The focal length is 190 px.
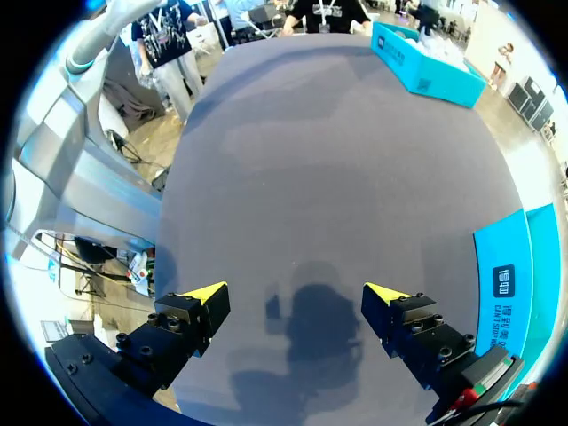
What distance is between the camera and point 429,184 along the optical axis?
28.4 centimetres

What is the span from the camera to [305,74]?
1.383ft

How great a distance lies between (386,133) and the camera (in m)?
0.328

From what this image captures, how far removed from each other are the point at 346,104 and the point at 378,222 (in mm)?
285

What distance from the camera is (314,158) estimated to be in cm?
32.5

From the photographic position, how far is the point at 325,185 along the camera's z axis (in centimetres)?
30.6

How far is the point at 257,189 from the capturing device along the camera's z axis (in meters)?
0.318

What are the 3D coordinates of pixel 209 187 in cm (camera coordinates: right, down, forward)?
(-16.8, -5.9, 33.3)

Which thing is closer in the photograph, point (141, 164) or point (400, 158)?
point (400, 158)

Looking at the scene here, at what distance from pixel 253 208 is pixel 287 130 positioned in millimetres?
176

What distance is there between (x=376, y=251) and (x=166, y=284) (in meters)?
0.383

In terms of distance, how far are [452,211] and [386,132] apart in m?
0.208

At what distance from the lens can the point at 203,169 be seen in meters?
0.349

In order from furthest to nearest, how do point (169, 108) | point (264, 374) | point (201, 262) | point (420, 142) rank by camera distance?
point (169, 108)
point (420, 142)
point (201, 262)
point (264, 374)

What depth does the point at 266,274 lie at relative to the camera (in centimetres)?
27.2

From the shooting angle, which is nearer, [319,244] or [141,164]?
[319,244]

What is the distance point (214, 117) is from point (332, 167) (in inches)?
13.32

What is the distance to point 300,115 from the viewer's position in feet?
1.195

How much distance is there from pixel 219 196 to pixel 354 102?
36.5 centimetres

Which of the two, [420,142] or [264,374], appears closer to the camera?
[264,374]

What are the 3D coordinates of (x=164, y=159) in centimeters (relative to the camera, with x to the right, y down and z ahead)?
(-130.3, -58.3, 144.5)

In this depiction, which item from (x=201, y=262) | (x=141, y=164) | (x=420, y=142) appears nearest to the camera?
(x=201, y=262)

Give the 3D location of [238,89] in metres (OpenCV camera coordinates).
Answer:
(-0.171, -0.380, 0.435)
